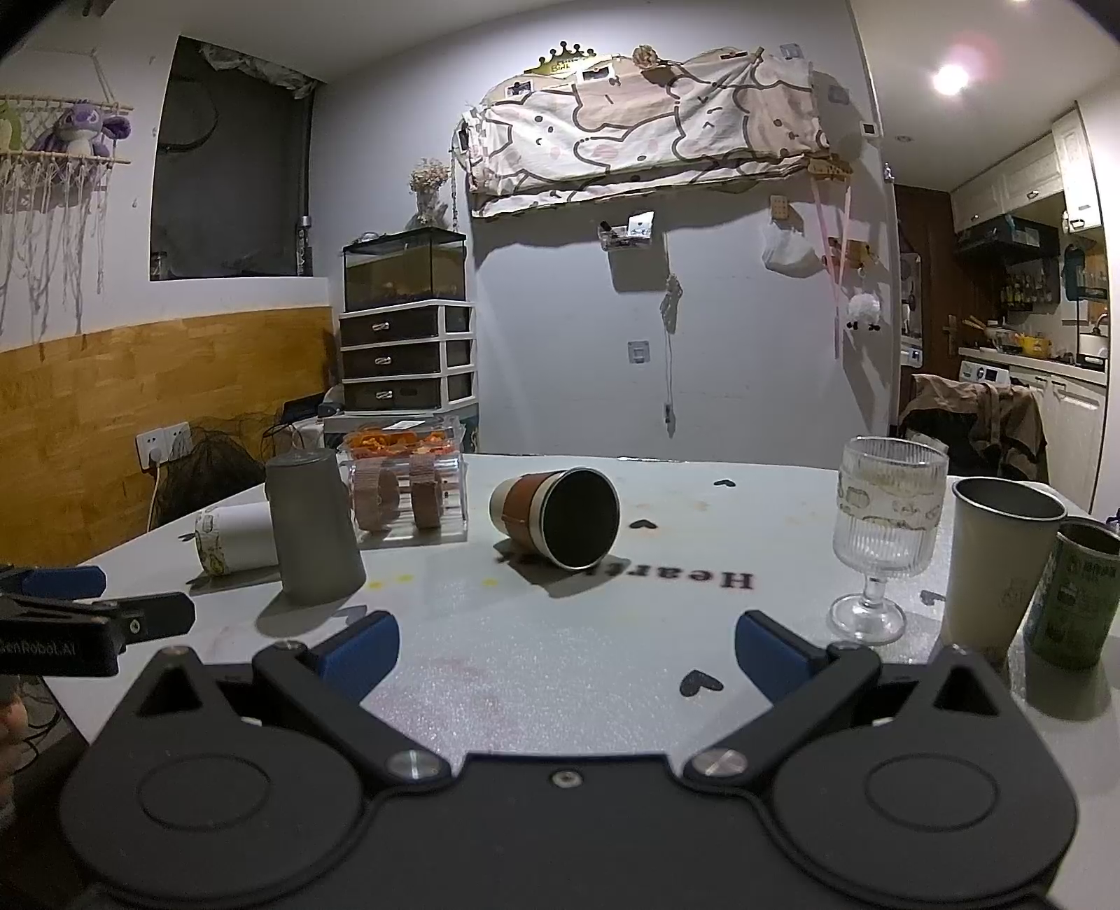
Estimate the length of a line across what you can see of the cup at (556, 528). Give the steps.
Physical span ~ 7.9 cm
Edge pixels: (549, 472), (562, 567)
Span in the image = sqrt((562 - 549)**2 + (567 - 472)**2) = 96 px
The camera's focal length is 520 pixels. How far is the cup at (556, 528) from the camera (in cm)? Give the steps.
Distance from the camera = focal length * physical span / span in the image = 520 * 7.9 / 96 = 42.8 cm
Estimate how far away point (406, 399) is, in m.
1.30
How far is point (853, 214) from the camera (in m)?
1.00
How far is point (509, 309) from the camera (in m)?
1.38
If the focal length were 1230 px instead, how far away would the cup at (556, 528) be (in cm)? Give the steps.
Distance from the camera = focal length * physical span / span in the image = 1230 * 7.9 / 96 = 101.2 cm
